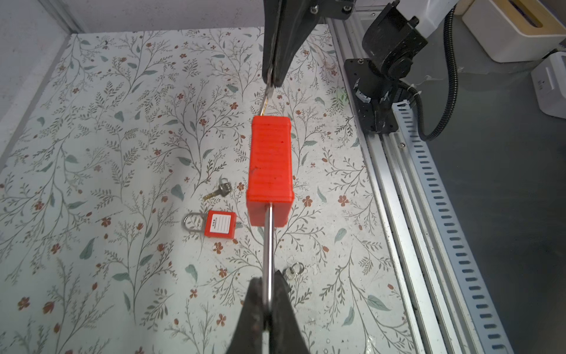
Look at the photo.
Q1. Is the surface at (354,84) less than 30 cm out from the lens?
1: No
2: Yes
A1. 1

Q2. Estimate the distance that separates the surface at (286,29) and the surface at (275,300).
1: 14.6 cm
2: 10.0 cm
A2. 1

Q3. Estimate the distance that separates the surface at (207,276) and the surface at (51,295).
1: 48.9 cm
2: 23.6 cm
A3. 2

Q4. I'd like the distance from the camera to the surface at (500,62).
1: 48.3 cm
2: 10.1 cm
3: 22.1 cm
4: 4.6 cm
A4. 1

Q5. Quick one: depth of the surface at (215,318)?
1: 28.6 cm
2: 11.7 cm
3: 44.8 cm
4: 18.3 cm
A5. 1

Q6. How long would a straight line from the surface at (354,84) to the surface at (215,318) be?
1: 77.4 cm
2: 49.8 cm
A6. 2

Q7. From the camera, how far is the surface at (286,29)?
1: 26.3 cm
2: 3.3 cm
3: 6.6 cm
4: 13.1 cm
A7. 4

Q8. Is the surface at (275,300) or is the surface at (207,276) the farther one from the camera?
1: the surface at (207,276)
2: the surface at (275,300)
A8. 1

